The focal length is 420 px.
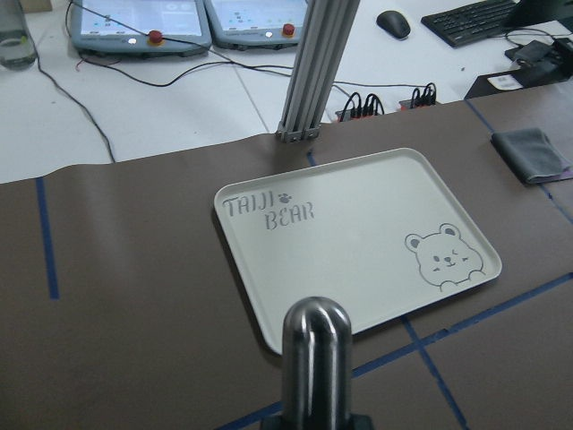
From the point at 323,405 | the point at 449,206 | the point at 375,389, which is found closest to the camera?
the point at 323,405

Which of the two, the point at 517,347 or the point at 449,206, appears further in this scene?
the point at 449,206

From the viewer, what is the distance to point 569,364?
1.827ft

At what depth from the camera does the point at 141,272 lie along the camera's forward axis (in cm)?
52.6

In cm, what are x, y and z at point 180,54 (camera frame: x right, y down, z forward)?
(-24.5, -37.5, 95.7)

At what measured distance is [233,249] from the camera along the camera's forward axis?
568mm

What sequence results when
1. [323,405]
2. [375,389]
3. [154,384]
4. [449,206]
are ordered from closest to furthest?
1. [323,405]
2. [154,384]
3. [375,389]
4. [449,206]

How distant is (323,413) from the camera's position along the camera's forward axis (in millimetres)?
126

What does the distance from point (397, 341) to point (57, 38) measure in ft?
3.11

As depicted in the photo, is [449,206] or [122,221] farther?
[449,206]

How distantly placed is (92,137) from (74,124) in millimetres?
49

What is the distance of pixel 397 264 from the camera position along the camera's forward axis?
23.68 inches

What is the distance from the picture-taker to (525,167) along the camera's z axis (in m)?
0.76

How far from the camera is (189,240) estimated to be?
0.56m

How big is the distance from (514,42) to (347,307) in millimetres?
1178

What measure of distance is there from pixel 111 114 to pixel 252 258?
473mm

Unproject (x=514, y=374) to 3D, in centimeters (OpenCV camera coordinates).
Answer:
(29.2, 20.1, 53.4)

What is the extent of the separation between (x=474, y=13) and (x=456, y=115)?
70.5 cm

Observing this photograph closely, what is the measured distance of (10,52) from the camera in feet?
2.76

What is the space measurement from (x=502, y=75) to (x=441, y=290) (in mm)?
711

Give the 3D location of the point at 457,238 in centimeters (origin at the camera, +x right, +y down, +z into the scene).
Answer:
(26.7, 3.3, 65.1)

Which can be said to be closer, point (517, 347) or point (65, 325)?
point (65, 325)

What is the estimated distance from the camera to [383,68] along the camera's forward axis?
1.08 meters
